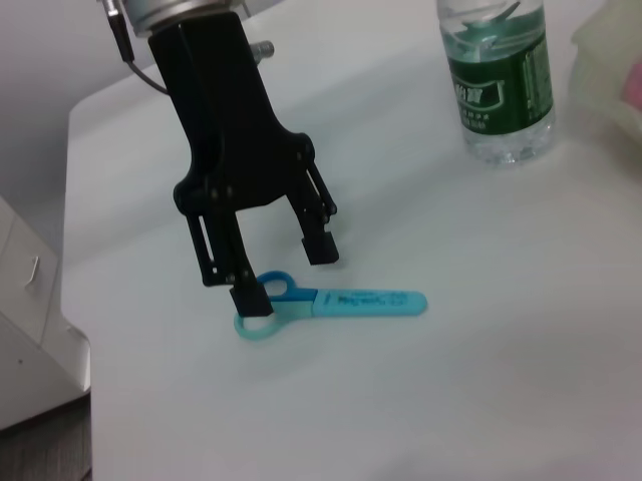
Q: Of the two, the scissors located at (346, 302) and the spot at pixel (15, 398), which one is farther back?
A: spot at pixel (15, 398)
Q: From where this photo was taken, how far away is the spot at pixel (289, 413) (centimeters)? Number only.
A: 32.4
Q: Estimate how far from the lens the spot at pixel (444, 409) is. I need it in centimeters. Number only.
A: 29.6
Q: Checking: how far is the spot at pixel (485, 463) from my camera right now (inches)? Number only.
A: 10.7
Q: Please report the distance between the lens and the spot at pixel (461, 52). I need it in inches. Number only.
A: 14.0
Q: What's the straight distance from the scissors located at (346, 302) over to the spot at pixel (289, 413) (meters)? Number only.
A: 0.071
